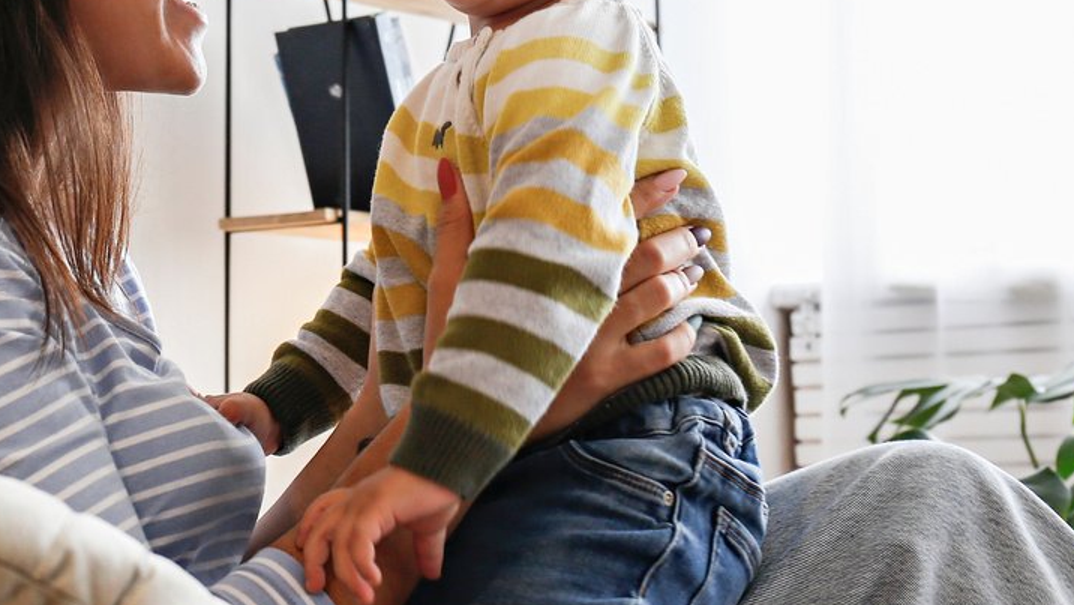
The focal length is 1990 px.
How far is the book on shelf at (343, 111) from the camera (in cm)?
281.1
